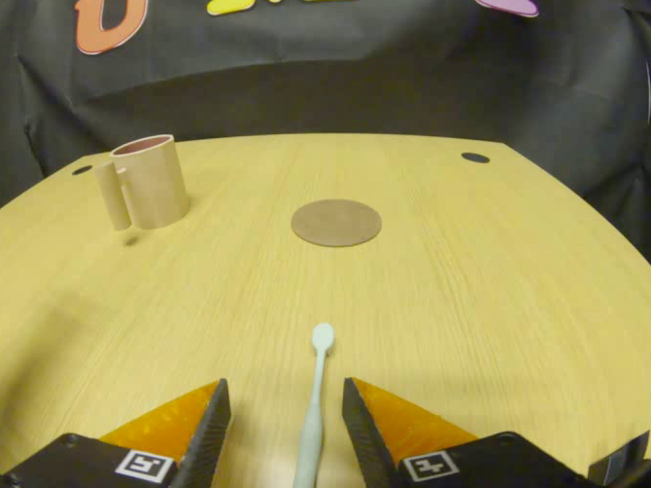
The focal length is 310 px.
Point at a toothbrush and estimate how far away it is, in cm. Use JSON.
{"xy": [309, 440], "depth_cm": 13.4}
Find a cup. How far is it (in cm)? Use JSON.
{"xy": [151, 181], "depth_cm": 31.0}
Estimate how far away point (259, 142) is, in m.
0.632
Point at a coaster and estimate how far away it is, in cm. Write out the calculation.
Position in the image: (337, 223)
Edges: (291, 223), (381, 223)
Apparent span = 381 − 291 = 90 px
Physical span ≈ 9.8 cm
Depth = focal length × physical span / apparent span = 310 × 9.8 / 90 = 33.8 cm
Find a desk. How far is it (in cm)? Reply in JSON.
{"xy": [494, 324], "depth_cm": 19.7}
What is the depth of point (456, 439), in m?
0.078
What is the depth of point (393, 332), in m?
0.206
